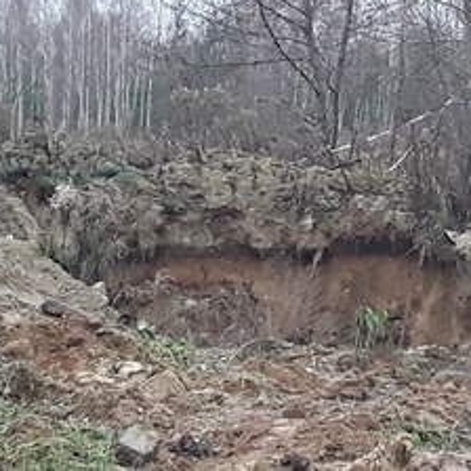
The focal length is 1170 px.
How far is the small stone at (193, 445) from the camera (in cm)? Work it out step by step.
Opposite edges: (175, 441), (212, 449)
Physical size ≈ 14.3 cm
Apparent size = √((212 − 175)² + (449 − 441)²) = 38 px
Depth = focal length × physical size / apparent size = 1170 × 14.3 / 38 = 440.3 cm
